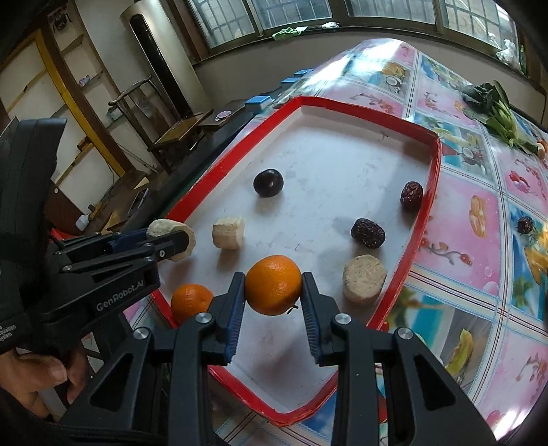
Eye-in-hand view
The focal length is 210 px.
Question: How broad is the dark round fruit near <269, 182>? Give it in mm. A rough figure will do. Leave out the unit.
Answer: 29

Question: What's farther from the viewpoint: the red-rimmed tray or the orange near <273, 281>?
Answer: red-rimmed tray

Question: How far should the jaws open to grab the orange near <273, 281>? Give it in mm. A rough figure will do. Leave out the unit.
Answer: 30

